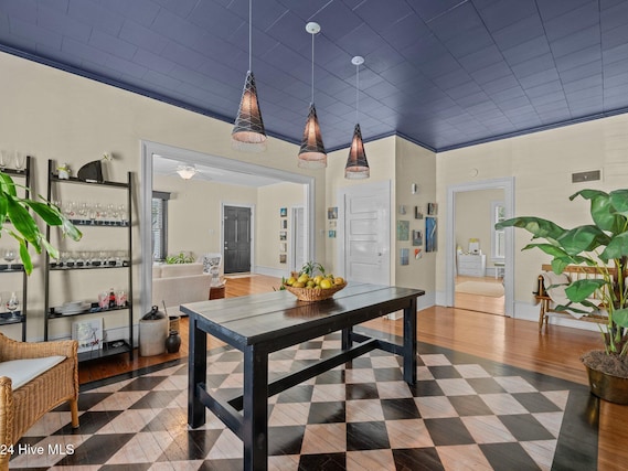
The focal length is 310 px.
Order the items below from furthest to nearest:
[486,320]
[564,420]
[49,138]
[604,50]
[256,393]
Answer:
[486,320] → [49,138] → [604,50] → [564,420] → [256,393]

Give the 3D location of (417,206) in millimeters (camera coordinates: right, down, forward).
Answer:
(1750, -481, 5120)

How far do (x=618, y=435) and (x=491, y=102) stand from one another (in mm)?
3358

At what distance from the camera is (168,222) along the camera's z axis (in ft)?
27.9

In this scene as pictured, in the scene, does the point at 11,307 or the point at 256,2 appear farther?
the point at 11,307

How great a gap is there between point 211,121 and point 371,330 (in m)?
3.42

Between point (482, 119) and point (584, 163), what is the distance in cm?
149

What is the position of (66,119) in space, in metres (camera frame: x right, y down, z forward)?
(-2.38, -1.12, 3.10)

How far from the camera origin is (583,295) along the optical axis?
207 centimetres

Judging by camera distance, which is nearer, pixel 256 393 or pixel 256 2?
pixel 256 393

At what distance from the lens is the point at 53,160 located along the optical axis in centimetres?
304

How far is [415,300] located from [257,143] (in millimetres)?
1775

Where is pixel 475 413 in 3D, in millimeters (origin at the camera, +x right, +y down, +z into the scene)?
(1155, 1269, 2165)

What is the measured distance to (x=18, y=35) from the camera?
103 inches

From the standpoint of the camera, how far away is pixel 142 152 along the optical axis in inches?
139

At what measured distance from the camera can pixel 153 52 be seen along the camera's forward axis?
278 centimetres

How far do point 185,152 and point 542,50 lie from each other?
12.4 feet

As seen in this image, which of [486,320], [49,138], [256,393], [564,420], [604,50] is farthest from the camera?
[486,320]

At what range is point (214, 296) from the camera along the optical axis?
20.0 ft

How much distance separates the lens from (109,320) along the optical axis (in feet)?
11.0

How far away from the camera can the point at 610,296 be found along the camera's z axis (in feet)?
7.66

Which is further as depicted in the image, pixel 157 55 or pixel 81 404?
pixel 157 55

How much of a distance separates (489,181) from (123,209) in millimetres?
5160
